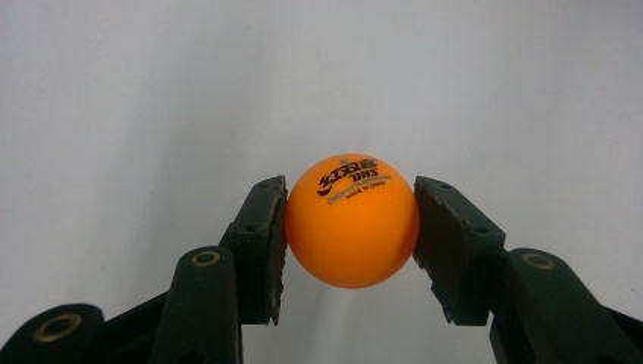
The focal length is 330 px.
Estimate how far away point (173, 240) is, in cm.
17.3
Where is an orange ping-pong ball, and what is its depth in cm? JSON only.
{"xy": [351, 208], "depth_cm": 7.6}
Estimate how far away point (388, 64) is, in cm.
18.2
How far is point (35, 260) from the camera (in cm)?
17.6
